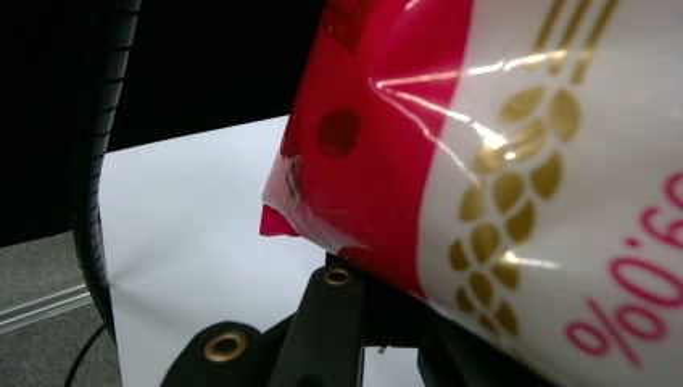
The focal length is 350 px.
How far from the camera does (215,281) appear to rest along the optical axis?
0.225 metres

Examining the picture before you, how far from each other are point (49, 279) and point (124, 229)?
1.076 m

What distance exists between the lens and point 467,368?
5.7 centimetres

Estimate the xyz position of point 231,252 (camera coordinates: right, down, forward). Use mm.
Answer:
(-77, 42, 246)

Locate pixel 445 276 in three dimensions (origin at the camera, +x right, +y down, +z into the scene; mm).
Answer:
(18, 14, 60)

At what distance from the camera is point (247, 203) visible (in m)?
0.292

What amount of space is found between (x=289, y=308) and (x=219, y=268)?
0.059m

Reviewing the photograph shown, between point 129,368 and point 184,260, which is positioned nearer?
point 129,368

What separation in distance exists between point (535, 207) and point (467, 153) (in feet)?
0.040

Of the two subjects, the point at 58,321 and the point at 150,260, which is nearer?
the point at 150,260

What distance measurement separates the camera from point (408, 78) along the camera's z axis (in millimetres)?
59

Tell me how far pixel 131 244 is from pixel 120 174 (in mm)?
106

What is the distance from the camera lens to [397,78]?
0.060 meters

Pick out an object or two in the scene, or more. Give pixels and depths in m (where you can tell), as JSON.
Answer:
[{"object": "bag", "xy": [501, 162], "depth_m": 0.052}, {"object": "black ribbed cable", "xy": [91, 162]}]

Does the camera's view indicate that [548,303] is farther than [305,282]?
No

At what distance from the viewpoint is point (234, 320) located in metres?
0.202

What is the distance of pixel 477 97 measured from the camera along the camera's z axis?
5.4cm

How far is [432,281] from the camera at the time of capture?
63mm
